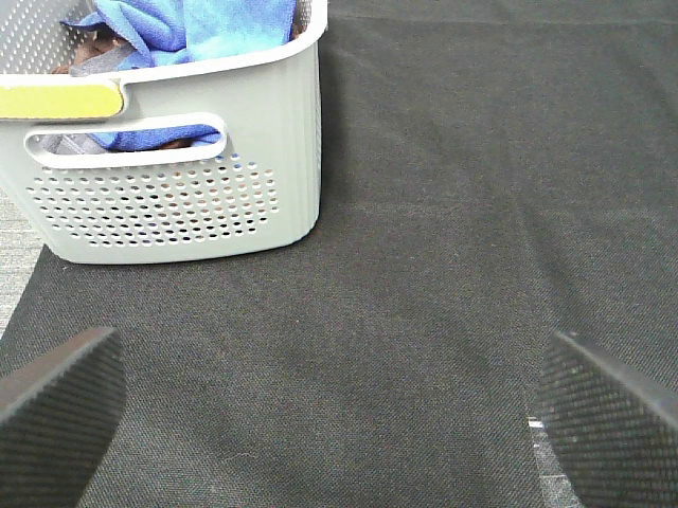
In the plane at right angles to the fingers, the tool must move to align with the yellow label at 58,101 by 151 mm to the left and 36 mm up.
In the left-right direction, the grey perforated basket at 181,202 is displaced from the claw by 109 mm to the left.
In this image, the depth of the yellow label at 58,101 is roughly 293 mm.
